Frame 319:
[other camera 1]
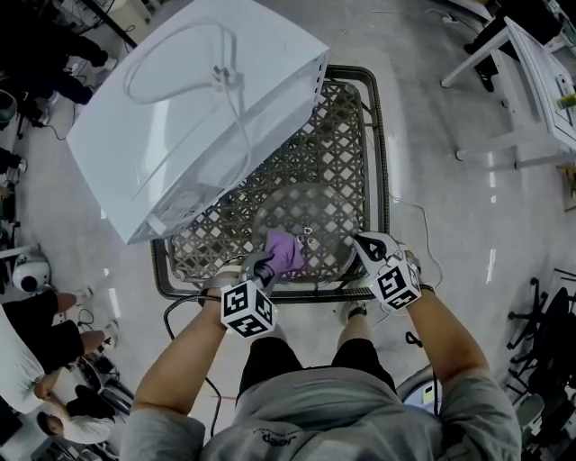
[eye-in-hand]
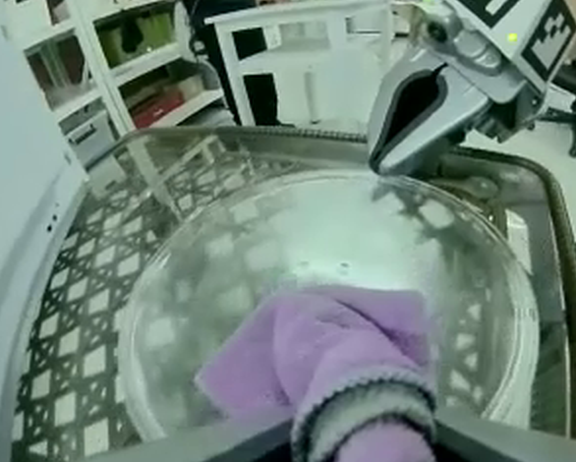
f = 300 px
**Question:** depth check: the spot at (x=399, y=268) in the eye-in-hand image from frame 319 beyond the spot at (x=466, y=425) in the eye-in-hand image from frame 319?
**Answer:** Yes.

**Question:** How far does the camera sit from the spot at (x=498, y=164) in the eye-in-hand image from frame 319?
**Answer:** Around 24 cm.

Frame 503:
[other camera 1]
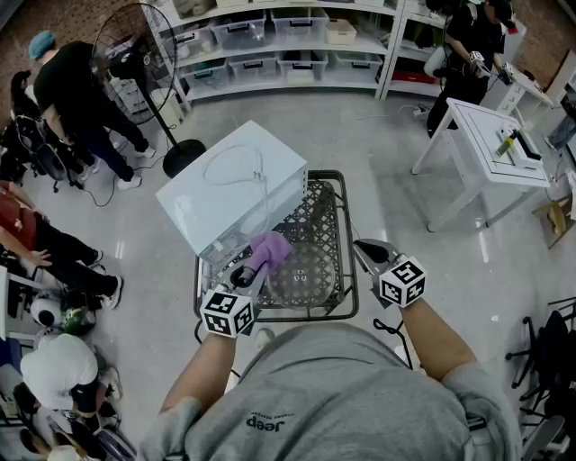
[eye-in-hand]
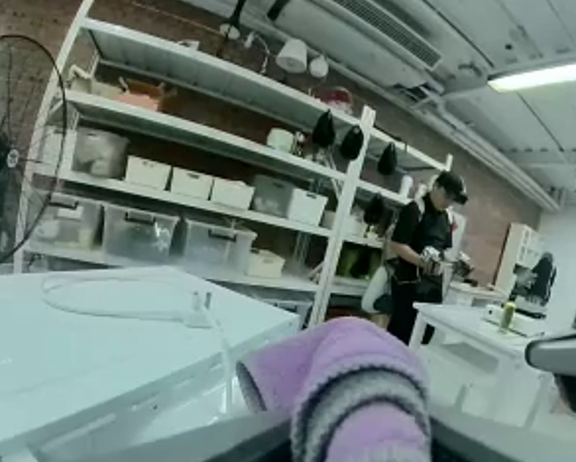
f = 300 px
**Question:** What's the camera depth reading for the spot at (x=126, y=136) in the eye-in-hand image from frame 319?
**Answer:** Around 50 cm.

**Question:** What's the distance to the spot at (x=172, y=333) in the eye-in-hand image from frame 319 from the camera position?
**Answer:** Around 19 cm.

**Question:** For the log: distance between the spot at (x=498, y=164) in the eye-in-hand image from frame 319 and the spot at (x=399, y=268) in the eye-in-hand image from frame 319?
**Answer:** Around 16 cm.

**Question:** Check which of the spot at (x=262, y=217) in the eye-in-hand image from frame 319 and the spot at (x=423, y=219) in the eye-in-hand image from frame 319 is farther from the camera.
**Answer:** The spot at (x=262, y=217) in the eye-in-hand image from frame 319.

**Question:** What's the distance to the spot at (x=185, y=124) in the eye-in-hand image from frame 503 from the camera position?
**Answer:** Around 172 cm.

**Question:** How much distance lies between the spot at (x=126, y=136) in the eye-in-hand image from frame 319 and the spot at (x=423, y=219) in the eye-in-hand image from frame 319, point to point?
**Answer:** Around 51 cm.

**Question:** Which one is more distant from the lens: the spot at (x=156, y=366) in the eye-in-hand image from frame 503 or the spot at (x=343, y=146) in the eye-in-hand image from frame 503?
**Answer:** The spot at (x=343, y=146) in the eye-in-hand image from frame 503.

